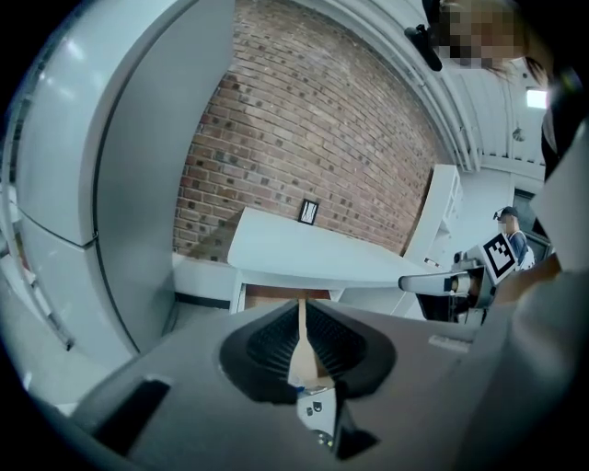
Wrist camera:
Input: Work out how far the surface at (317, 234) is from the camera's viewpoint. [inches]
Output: ~28.3 inches
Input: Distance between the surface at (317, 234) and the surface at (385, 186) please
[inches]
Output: ~33.2 inches
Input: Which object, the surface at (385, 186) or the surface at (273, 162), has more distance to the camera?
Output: the surface at (385, 186)
